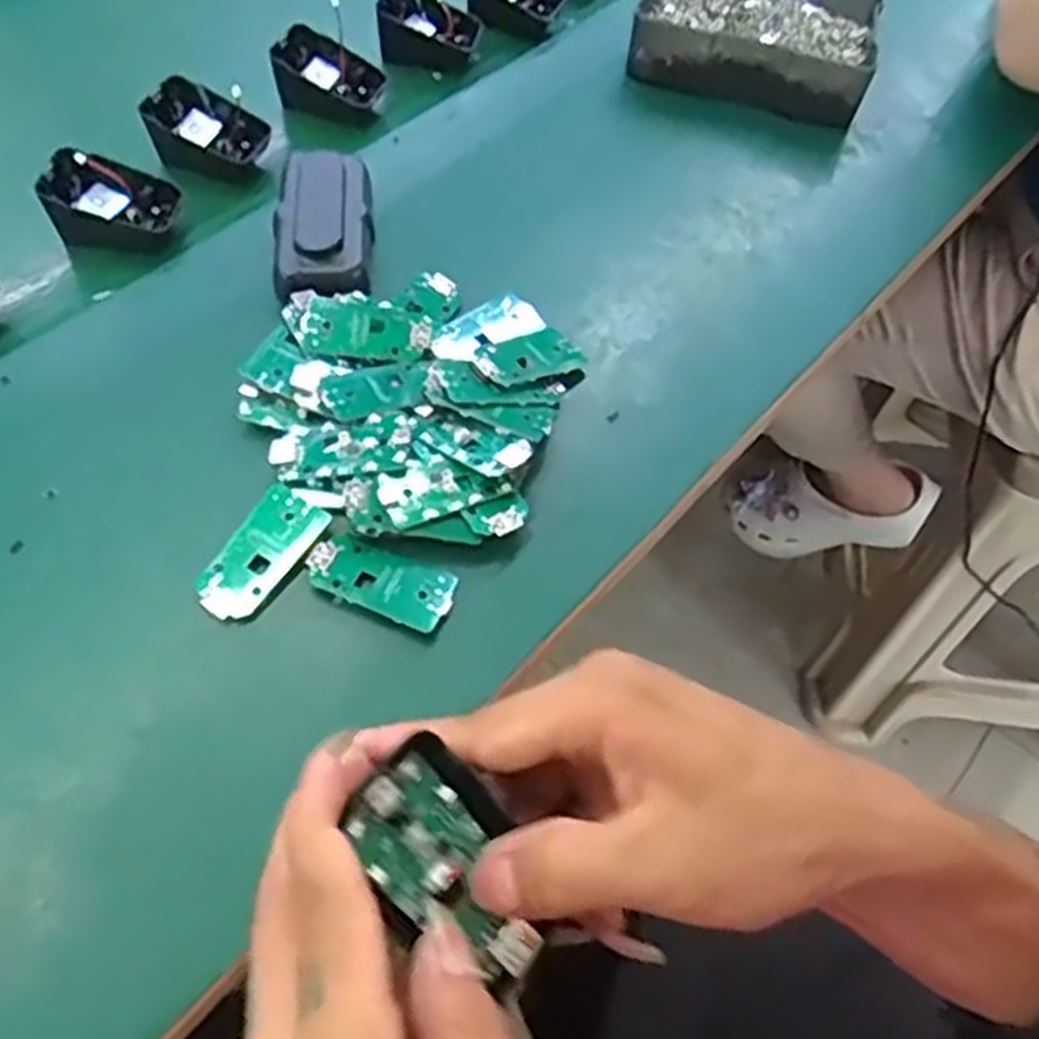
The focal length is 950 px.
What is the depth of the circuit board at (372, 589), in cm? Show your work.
Opposite edges: (308, 555), (451, 609)
True span ≈ 6.7 cm
Span in pixels = √((451 − 308)² + (609 − 555)²) = 153 px
Depth = focal length × true span / span in pixels = 950 × 6.7 / 153 = 41.6 cm
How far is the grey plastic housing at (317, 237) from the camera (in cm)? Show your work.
Opposite edges: (323, 150), (323, 294)
True span ≈ 8.0 cm
Span in pixels = 294 − 150 = 144 px
Depth = focal length × true span / span in pixels = 950 × 8.0 / 144 = 52.8 cm
